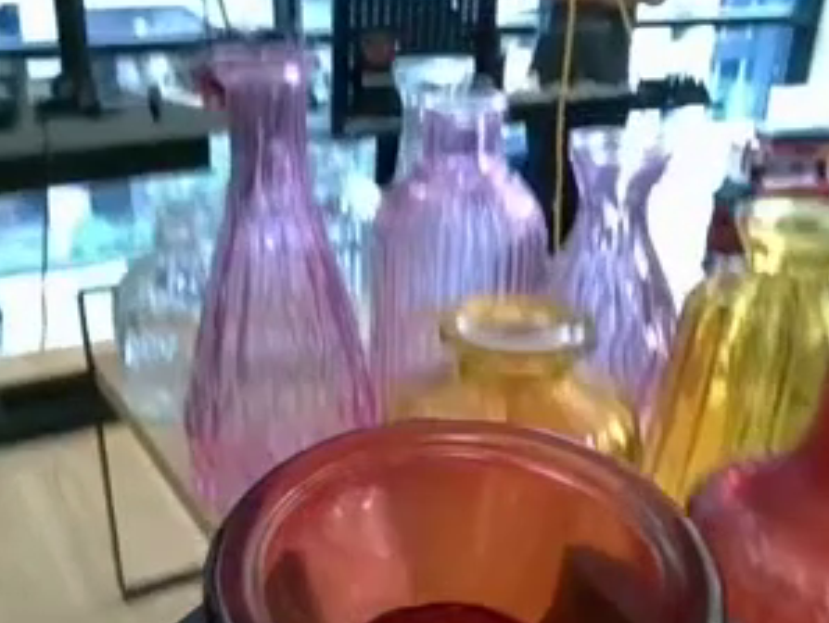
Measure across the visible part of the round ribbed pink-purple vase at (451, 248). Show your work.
Physical size ≈ 5.9 cm
Opposite edges: (373, 251), (545, 246)
Size in pixels = sqrt((545 - 373)^2 + (251 - 246)^2) = 172 px
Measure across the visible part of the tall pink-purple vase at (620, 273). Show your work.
Physical size ≈ 4.0 cm
Opposite edges: (552, 273), (663, 273)
Size in pixels = 663 - 552 = 111 px
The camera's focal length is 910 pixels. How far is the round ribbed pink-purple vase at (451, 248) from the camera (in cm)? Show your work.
Distance from the camera = focal length * physical size / size in pixels = 910 * 5.9 / 172 = 31.2 cm
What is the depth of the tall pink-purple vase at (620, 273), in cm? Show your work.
Distance from the camera = focal length * physical size / size in pixels = 910 * 4.0 / 111 = 32.8 cm
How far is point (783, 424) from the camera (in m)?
0.229
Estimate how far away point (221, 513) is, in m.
0.313
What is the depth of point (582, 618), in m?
0.092
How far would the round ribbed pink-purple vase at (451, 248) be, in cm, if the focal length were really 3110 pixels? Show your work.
Distance from the camera = focal length * physical size / size in pixels = 3110 * 5.9 / 172 = 106.7 cm
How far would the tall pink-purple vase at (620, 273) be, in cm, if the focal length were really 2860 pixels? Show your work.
Distance from the camera = focal length * physical size / size in pixels = 2860 * 4.0 / 111 = 103.1 cm
